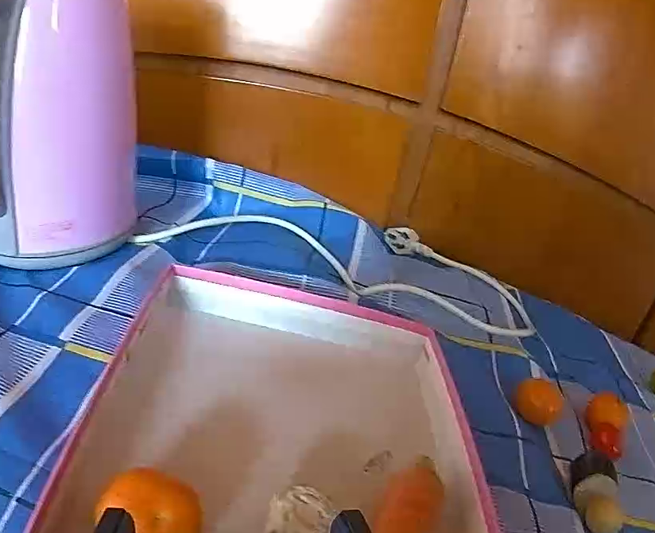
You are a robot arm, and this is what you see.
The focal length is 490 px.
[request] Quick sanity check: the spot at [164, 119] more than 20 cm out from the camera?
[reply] Yes
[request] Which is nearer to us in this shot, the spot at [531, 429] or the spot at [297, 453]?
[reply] The spot at [297, 453]
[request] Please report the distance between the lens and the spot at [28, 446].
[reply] About 18.7 cm
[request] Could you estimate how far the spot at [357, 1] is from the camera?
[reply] About 45.9 cm
